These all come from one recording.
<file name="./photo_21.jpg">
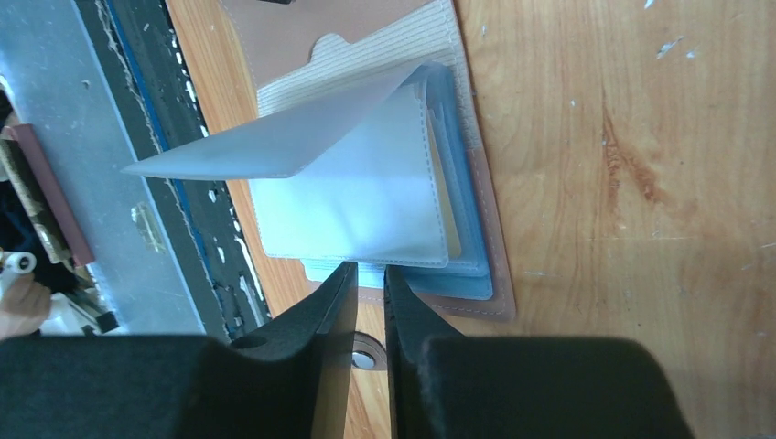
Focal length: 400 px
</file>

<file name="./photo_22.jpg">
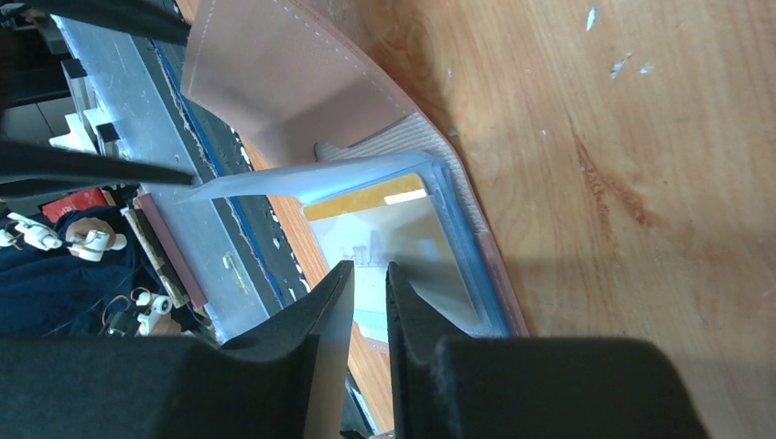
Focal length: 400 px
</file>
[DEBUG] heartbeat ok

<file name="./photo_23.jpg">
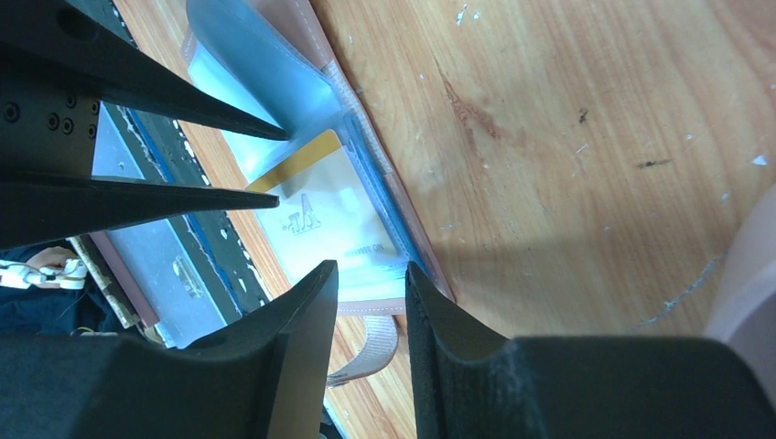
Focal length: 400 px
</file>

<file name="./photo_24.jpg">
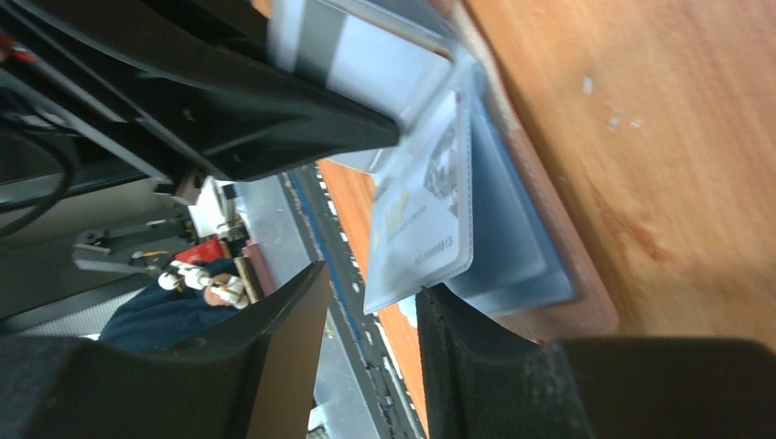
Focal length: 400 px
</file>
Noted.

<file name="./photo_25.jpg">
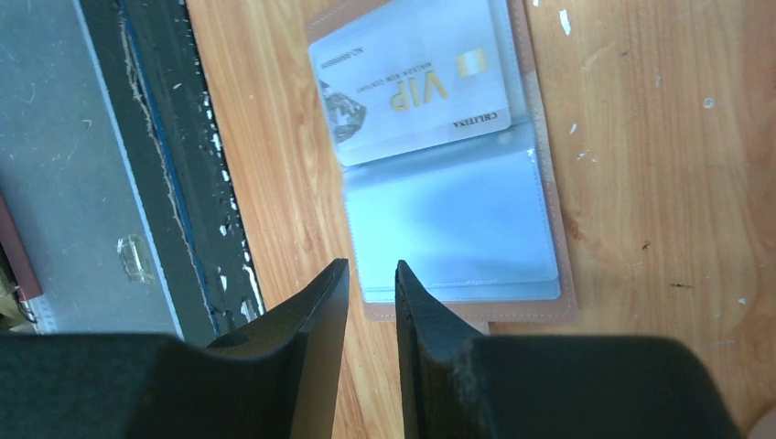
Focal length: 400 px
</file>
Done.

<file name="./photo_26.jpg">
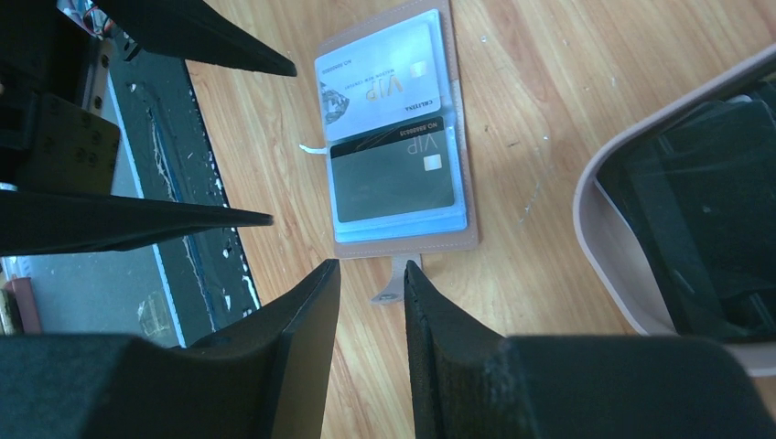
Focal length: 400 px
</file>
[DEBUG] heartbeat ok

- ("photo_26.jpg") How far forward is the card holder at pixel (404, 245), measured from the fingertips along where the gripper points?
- 71 mm
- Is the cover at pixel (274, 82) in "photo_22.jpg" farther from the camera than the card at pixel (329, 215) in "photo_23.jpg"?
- nope
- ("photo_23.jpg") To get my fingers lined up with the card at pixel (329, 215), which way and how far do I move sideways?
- left 17 mm
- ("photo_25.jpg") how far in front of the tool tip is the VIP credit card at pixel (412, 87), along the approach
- 69 mm
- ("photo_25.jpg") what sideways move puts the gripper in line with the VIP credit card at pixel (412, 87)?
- right 17 mm
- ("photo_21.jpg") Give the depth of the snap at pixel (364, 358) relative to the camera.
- 196 mm
